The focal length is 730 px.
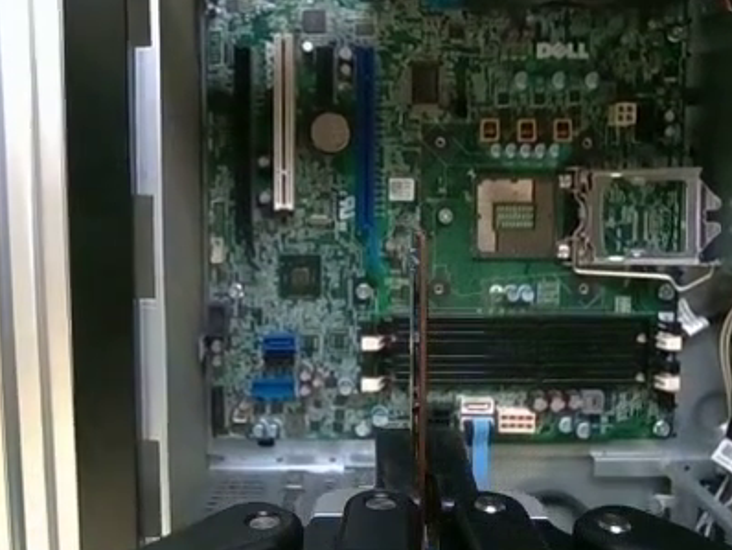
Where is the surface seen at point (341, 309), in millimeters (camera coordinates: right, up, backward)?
(-13, -18, -380)

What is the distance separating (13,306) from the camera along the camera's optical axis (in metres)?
0.393

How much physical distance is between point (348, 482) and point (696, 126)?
0.258 metres

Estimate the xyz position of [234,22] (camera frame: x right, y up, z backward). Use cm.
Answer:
(-6.6, 12.8, -36.3)

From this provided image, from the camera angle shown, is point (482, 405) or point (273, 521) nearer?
point (273, 521)

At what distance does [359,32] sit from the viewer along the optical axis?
1.192ft

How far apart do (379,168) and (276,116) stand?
0.058 metres

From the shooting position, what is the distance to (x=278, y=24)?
0.363 meters

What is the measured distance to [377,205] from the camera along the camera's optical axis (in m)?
0.373

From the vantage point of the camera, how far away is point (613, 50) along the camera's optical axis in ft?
1.193

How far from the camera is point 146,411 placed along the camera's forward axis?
0.230m

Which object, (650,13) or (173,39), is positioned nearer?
(173,39)

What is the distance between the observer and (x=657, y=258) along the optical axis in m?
0.354

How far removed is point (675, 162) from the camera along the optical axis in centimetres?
36.8

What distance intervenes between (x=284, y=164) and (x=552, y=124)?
137 mm

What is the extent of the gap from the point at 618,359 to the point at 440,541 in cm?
27.7

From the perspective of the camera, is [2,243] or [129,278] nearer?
[129,278]

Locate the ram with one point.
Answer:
(423, 339)
